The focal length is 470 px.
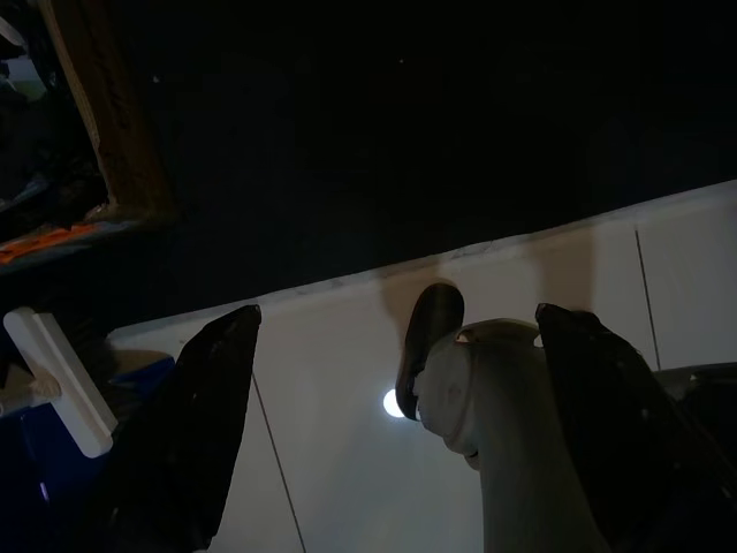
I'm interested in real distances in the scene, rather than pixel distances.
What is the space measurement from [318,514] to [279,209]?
45.3 cm

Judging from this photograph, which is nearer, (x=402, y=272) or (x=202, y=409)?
(x=202, y=409)

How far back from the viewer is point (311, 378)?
673 millimetres

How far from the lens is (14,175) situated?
0.508 meters

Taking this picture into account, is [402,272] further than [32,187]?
Yes

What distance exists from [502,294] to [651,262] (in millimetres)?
220

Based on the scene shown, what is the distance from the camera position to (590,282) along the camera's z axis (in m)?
0.670

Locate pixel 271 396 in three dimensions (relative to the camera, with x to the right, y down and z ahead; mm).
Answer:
(-148, 175, 675)

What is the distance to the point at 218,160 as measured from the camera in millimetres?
635

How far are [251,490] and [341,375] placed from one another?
22.1cm

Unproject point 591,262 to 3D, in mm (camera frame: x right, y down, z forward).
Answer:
(311, -19, 669)

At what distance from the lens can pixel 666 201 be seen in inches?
26.22

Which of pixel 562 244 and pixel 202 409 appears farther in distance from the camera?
pixel 562 244

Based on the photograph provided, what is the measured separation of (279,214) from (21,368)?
44.1cm

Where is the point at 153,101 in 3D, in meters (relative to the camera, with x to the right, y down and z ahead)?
(-0.294, -0.231, 0.622)

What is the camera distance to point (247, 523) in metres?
0.694

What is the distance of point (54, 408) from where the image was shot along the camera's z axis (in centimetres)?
60.2

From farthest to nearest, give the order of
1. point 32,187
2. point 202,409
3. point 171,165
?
point 171,165, point 32,187, point 202,409

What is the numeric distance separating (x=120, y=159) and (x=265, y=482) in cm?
48.2

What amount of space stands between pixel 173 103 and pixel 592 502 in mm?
679

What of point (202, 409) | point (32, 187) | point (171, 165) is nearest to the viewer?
point (202, 409)

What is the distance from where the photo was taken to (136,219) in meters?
0.548

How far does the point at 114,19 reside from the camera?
0.604 metres
